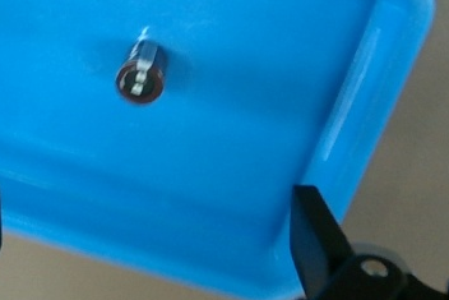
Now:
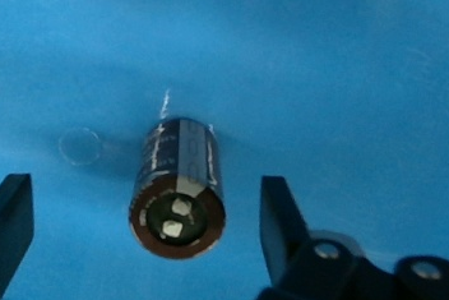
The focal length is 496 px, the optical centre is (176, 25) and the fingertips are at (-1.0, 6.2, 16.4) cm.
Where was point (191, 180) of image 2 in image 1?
[144, 63]
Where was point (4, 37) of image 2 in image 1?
[47, 1]
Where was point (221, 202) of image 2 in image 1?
[160, 72]
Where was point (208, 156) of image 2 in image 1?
[157, 55]
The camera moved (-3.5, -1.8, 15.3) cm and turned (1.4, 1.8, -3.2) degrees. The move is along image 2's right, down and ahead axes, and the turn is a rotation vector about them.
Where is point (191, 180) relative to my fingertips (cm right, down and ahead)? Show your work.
In image 1: (144, 63)
Lens distortion: small
Without the rotation = (144, 63) rotated by (-1.4, -1.8, 3.2) degrees = (126, 73)
Shift in y = 73 - 180 = -107 px
Pixels from centre = 73 - 25 = 48 px
Depth = (focal length * move down - pixels from centre * move ahead) / shift = (496 * (-1.8) - 48 * 15.3) / (-107) = (-892.8 - 734.4) / (-107) = -1627.2 / (-107) = 15.2 cm
Right of the camera = (x - centre x) * depth / focal length = (191 - 176) * 15.2 / 496 = 0.5 cm
Down from the camera = (y - centre y) * depth / focal length = (180 - 25) * 15.2 / 496 = 4.8 cm
Offset = (right, down, depth) - fingertips = (0.5, 4.8, 15.2) - (-1.0, 6.2, 16.4) = (1.5, -1.4, -1.2) cm
Between the fingers? maybe
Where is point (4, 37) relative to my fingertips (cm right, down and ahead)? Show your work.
In image 1: (47, 1)
Lens distortion: small
Without the rotation = (47, 1) rotated by (-1.4, -1.8, 3.2) degrees = (32, 5)
Shift in y = 5 - 37 = -32 px
Pixels from centre = 5 - 25 = -20 px
Depth = (focal length * move down - pixels from centre * move ahead) / shift = (496 * (-1.8) - (-20) * 15.3) / (-32) = (-892.8 - (-306)) / (-32) = -586.8 / (-32) = 18.3 cm
Right of the camera = (x - centre x) * depth / focal length = (4 - 176) * 18.3 / 496 = -6.3 cm
Down from the camera = (y - centre y) * depth / focal length = (37 - 25) * 18.3 / 496 = 0.4 cm
Offset = (right, down, depth) - fingertips = (-6.3, 0.4, 18.3) - (-1.0, 6.2, 16.4) = (-5.3, -5.8, 1.9) cm
Between the fingers? no
